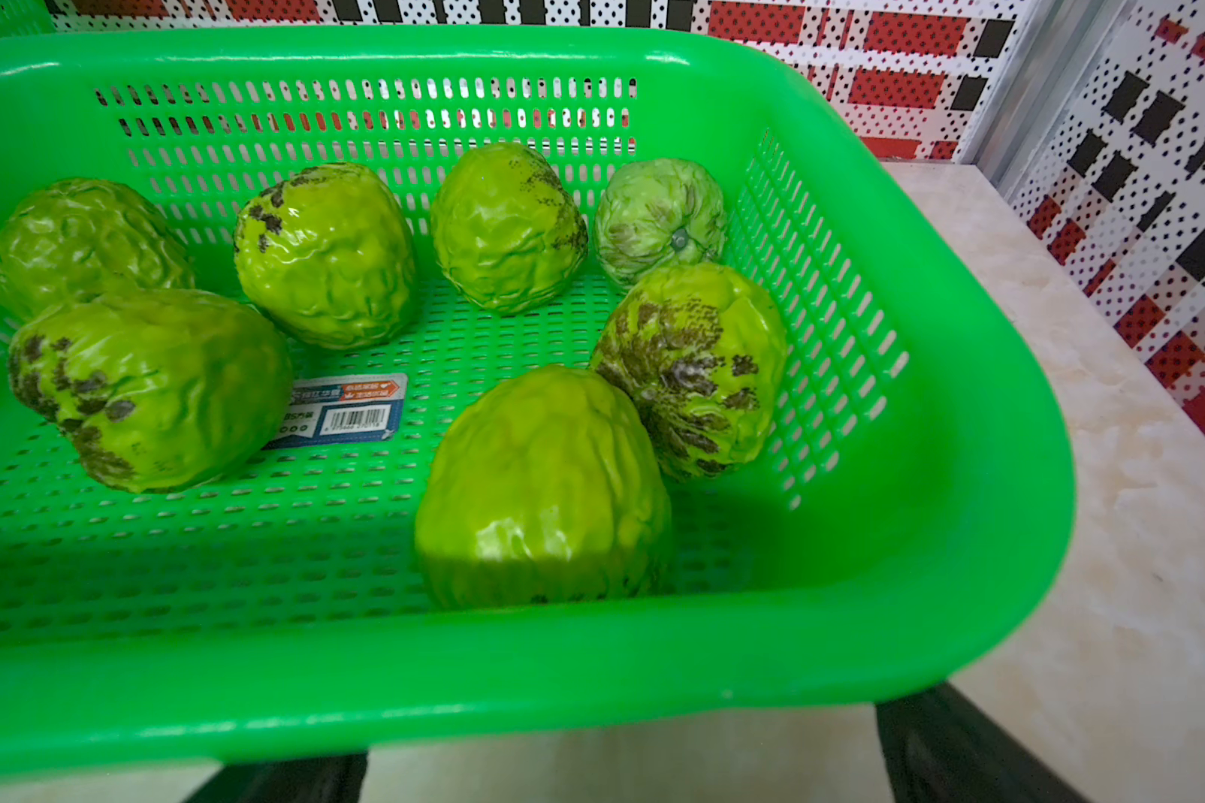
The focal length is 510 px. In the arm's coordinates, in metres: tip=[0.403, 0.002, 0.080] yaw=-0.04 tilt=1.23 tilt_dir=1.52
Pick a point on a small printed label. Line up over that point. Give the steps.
Small printed label: at (346, 413)
Going straight down, the gripper lands at: (609, 766)
Error right in the picture ≈ -0.114 m
Error up in the picture ≈ 0.113 m
Picture right, in the arm's axes = (cos(yaw), sin(yaw)) = (cos(-0.04), sin(-0.04)) = (0.999, -0.040)
Picture up, in the arm's axes = (-sin(yaw), cos(yaw)) = (0.040, 0.999)
Move = error right × picture right + error up × picture up = -0.114 × (0.999, -0.040) + 0.113 × (0.040, 0.999) = (-0.109, 0.117) m
Goal = tip + move = (0.403, 0.002) + (-0.109, 0.117) = (0.294, 0.119) m
Distance to move = √((-0.109)² + 0.117²) = 0.160 m
Lined up already (within 0.02 m)? 0.160 ≥ 0.02, so no
